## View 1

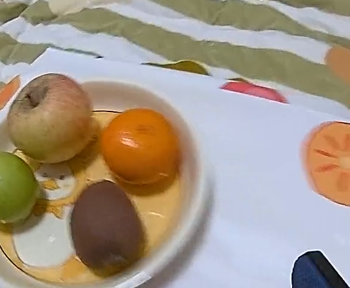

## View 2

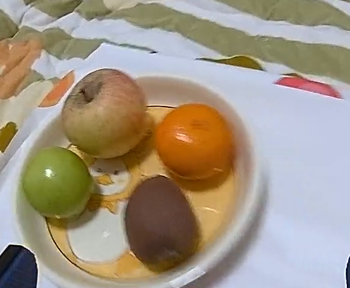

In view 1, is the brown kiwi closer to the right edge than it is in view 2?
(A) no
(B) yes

A

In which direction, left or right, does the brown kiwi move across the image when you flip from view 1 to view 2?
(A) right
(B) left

A

